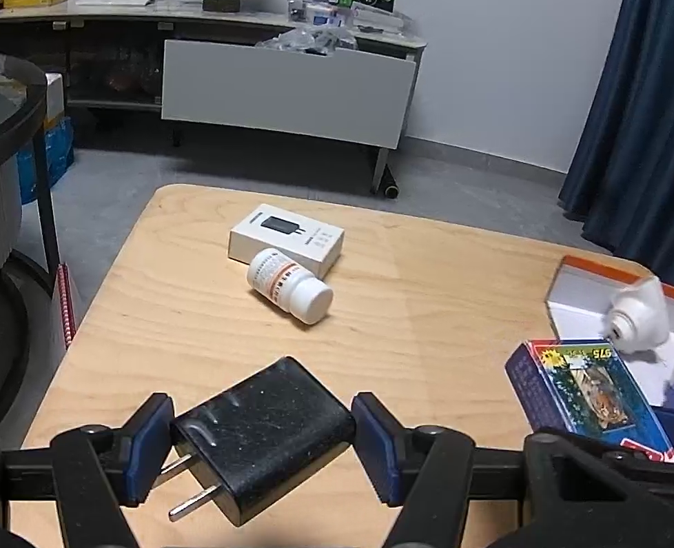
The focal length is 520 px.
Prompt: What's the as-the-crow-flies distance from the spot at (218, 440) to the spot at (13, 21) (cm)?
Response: 144.6 cm.

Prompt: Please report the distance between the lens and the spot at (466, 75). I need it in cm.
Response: 162.3 cm.

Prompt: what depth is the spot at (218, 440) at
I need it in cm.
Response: 12.8 cm.

